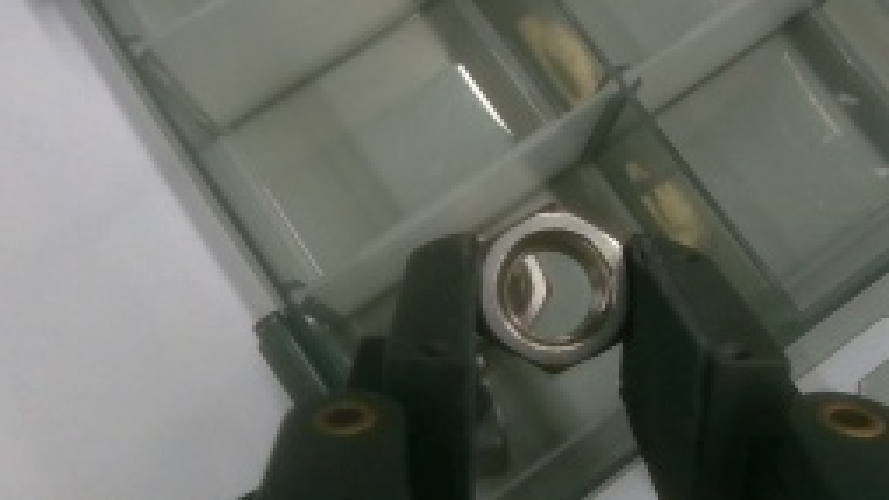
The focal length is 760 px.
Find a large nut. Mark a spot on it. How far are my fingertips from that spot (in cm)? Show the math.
Where the fingertips would meet: at (541, 289), depth: about 11.2 cm
Large nut: at (558, 236), depth: about 9.6 cm
Ahead = object depth - fingertip depth = 9.6 - 11.2 = -1.6 cm
Right of the fingertips: about 0.1 cm
Down from the fingertips: about -0.8 cm
Distance = sqrt(ahead^2 + right^2 + down^2) = sqrt((-1.6)^2 + 0.1^2 + (-0.8)^2) = 1.8 cm
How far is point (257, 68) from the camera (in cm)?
14.6
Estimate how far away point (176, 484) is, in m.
0.15
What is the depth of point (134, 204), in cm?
15.9
